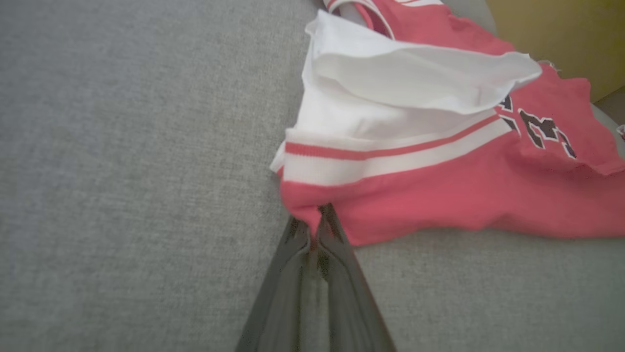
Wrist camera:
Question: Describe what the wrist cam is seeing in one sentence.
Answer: Gripper jaws are at the edge of some red and white clothing with dark lettering, lying on a grey fabric surface.

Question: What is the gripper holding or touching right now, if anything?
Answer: Its tips are at the edge of a red and white piece of cloth.

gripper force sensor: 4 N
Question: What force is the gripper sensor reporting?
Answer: 4 N

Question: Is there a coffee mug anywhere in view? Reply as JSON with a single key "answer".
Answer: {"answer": "no"}

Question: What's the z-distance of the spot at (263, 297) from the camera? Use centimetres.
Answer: 6.1

